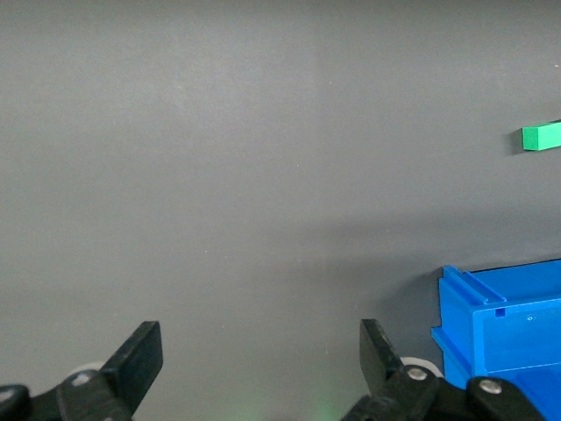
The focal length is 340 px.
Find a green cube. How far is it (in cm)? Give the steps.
Pixel: (542, 136)
Edges: (539, 123), (543, 149)
Span in pixels = √((543 − 539)² + (149 − 123)²) = 26 px
Physical span ≈ 4.0 cm
Distance from the camera = focal length × physical span / span in pixels = 340 × 4.0 / 26 = 52.3 cm
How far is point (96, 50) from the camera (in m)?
0.511
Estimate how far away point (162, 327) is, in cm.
61.0
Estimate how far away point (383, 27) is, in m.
0.501
